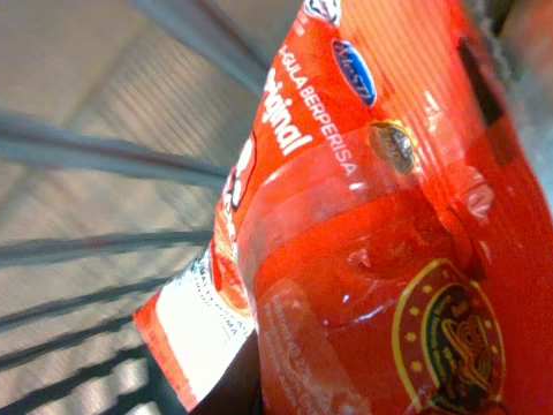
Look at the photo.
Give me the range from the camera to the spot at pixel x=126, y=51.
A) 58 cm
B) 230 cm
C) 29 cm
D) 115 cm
C)

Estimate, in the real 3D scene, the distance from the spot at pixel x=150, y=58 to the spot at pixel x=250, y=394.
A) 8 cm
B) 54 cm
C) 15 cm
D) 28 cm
D)

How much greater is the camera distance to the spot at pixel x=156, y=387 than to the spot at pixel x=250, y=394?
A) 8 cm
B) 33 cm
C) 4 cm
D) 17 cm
D)

